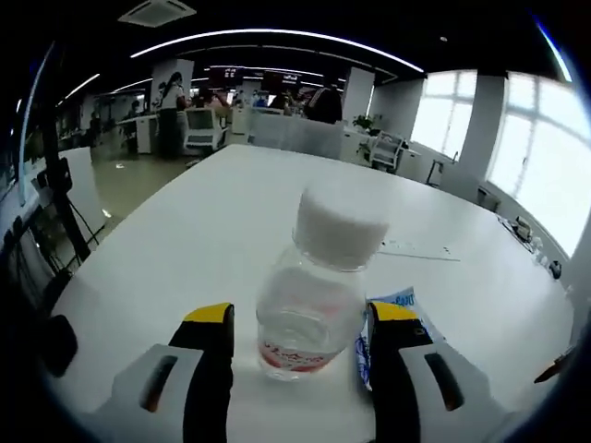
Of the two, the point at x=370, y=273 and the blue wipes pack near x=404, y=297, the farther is the point at x=370, y=273.
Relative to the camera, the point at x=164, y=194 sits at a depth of 36 centimeters.
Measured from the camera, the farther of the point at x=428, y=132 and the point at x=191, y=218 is the point at x=428, y=132.
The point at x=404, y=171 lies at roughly 287 centimeters from the camera.
